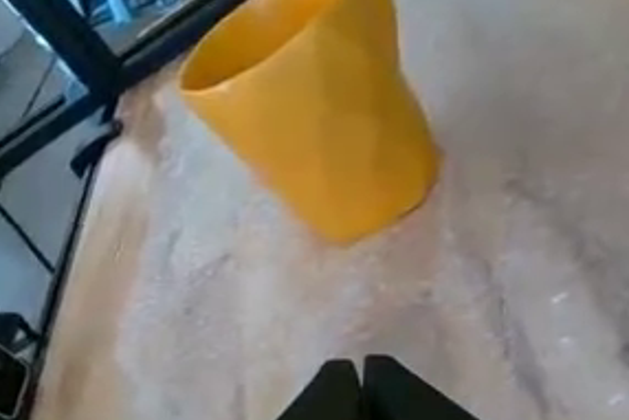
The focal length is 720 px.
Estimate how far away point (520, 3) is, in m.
0.40
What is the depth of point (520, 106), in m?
0.33
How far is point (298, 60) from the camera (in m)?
0.27
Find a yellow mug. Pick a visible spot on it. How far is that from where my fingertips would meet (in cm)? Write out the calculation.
Where the fingertips would meet: at (369, 392), depth ≈ 10.9 cm
Yellow mug: at (295, 89), depth ≈ 27.7 cm
Forward = object depth − fingertip depth = 27.7 − 10.9 = 16.8 cm
Right of the fingertips ≈ -1.2 cm
Down from the fingertips ≈ -8.9 cm
Straight-line distance = √(forward² + right² + down²) = √(16.8² + (-1.2)² + (-8.9)²) = 19.0 cm
